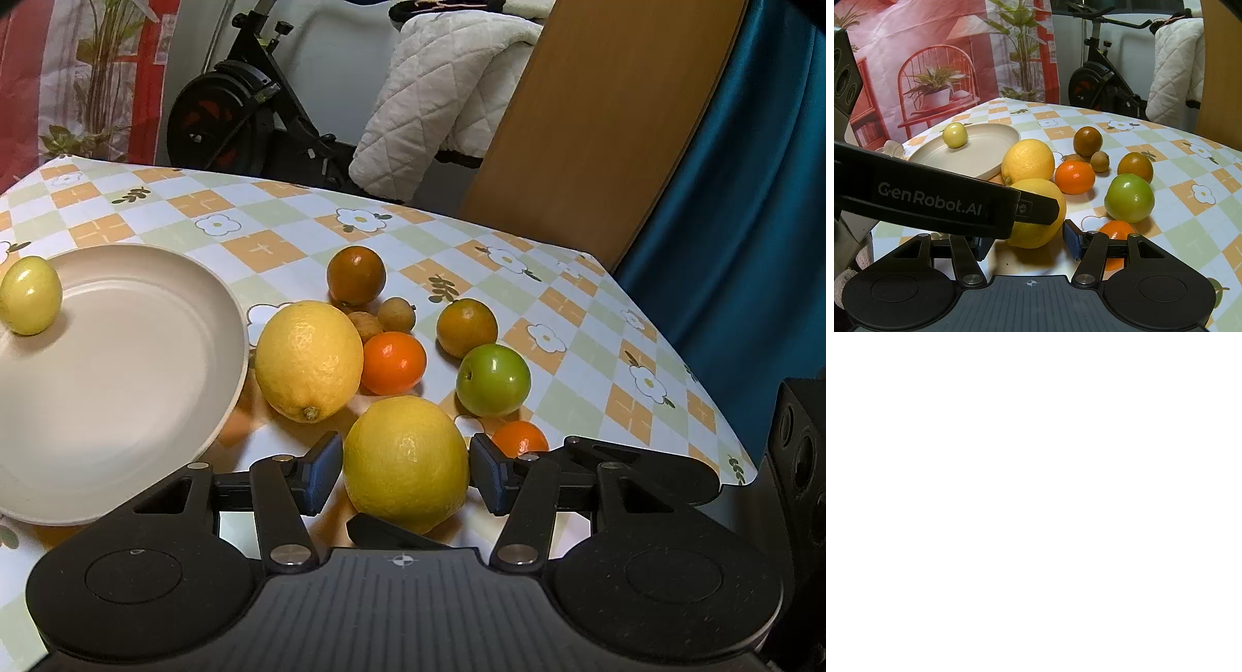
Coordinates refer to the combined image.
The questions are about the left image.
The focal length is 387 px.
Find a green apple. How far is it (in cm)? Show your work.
Position in the image: (493, 380)
Edge pixels: (484, 418), (502, 345)
Apparent span = sqrt((502 - 484)^2 + (418 - 345)^2) = 75 px
True span: about 4.6 cm
Depth = focal length * true span / apparent span = 387 * 4.6 / 75 = 23.7 cm
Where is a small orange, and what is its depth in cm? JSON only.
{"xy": [519, 437], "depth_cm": 20.1}
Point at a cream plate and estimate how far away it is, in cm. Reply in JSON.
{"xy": [155, 393], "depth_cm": 17.0}
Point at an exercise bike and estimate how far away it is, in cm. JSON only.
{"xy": [243, 119], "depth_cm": 92.5}
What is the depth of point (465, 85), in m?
0.634
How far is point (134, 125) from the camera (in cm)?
68.1
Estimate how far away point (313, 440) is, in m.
0.195
